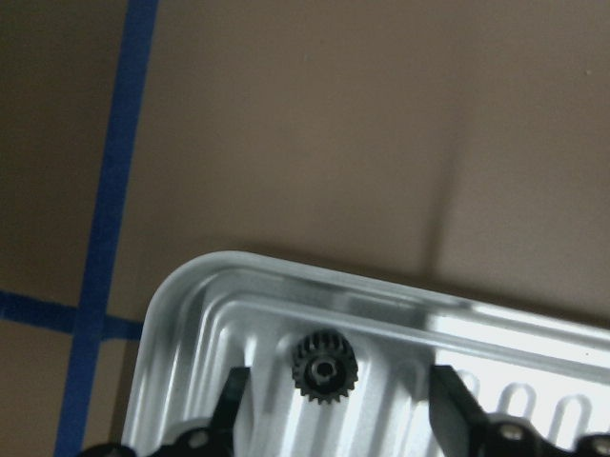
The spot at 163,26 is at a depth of 15 cm.
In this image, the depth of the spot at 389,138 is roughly 15 cm.
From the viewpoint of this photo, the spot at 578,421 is 15 cm away.
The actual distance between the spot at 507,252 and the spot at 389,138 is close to 6 cm.
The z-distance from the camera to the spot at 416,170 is 15 cm.
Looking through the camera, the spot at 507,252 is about 15 cm away.
